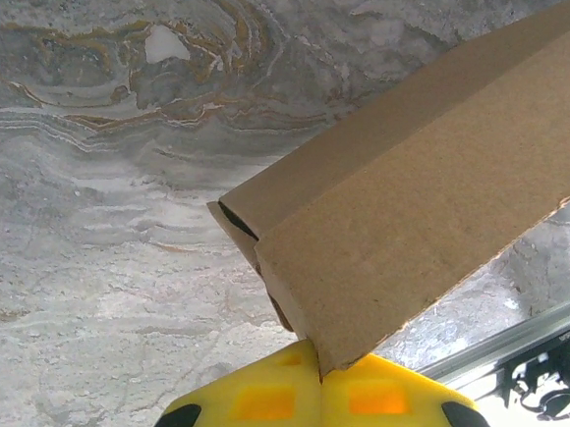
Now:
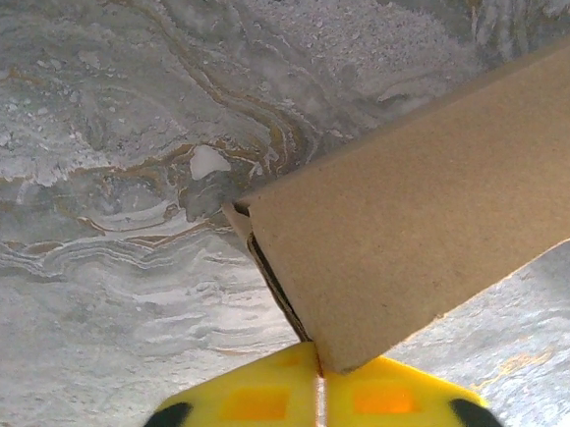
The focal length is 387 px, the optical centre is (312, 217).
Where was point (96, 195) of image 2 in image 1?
[33, 60]
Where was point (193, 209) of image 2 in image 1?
[145, 95]
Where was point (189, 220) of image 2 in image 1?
[139, 106]
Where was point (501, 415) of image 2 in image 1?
[412, 330]
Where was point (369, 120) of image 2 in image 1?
[338, 33]
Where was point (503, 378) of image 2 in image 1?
hidden
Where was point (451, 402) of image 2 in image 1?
on the gripper
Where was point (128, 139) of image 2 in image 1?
[74, 0]
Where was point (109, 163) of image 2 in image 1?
[50, 25]
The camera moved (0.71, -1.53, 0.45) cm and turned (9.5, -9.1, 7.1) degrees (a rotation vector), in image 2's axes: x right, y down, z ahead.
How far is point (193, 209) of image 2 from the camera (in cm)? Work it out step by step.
Match in image 1: (145, 95)
Lens distortion: small
Corrected for the turn = (145, 95) rotated by (-9.5, 9.1, -7.1) degrees = (209, 183)
Disparity in y = 183 - 209 = -26 px
Pixels from centre = 183 - 217 = -34 px
Depth = (focal length * move down - pixels from centre * move ahead) / disparity = (387 * (-1.53) - (-34) * 0.45) / (-26) = (-592.11 - (-15.3)) / (-26) = -576.81 / (-26) = 22.2 cm
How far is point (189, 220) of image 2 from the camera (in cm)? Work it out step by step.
Match in image 1: (139, 106)
Lens distortion: small
Corrected for the turn = (139, 106) rotated by (-9.5, 9.1, -7.1) degrees = (205, 194)
Disparity in y = 194 - 220 = -26 px
Pixels from centre = 194 - 217 = -23 px
Depth = (focal length * move down - pixels from centre * move ahead) / disparity = (387 * (-1.53) - (-23) * 0.45) / (-26) = (-592.11 - (-10.35)) / (-26) = -581.76 / (-26) = 22.4 cm
